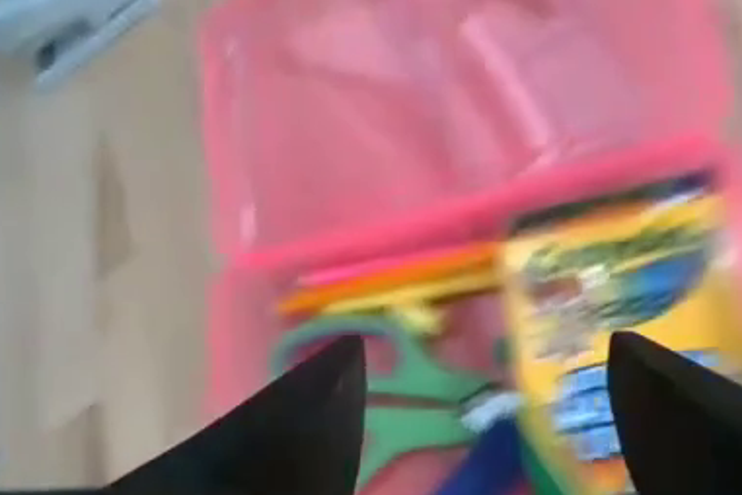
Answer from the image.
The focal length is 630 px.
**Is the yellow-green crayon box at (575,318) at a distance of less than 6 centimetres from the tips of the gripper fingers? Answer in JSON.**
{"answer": false}

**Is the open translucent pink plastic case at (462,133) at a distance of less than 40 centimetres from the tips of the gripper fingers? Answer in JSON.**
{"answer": true}

